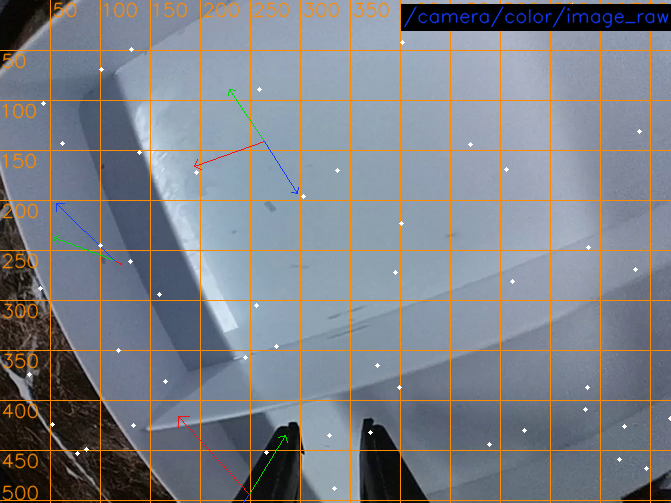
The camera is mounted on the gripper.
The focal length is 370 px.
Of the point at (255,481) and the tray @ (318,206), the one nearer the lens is the point at (255,481).
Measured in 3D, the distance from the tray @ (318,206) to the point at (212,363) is 0.06 m.
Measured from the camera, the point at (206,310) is 0.11 m away.
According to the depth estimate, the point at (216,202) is 0.10 m from the camera.
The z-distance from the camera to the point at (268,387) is 0.09 m.
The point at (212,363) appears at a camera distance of 0.11 m.
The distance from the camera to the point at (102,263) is 0.09 m.
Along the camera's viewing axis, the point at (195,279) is 0.11 m out.
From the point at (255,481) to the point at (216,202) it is 0.07 m.
